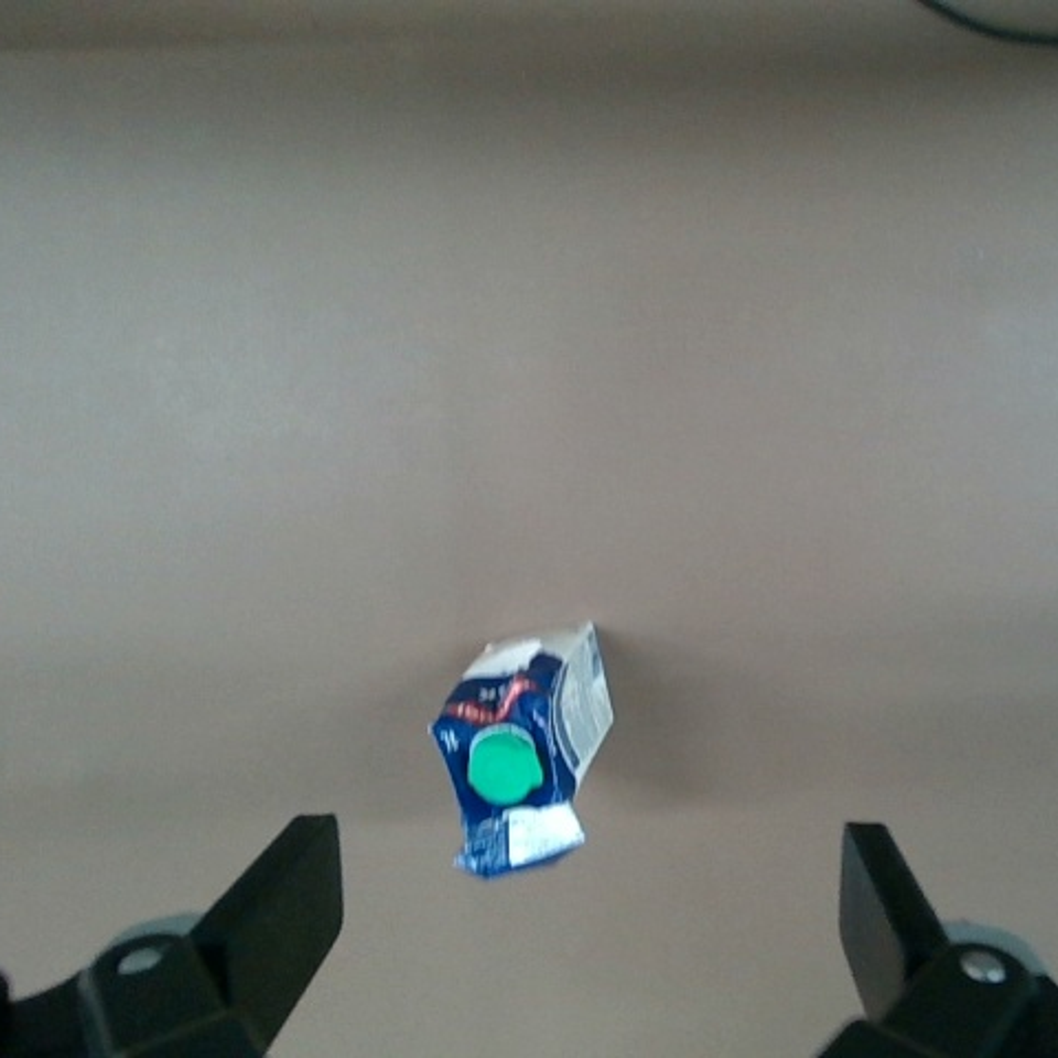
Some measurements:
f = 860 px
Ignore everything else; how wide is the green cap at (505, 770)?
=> 3.5 cm
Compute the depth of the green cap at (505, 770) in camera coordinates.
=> 40.4 cm
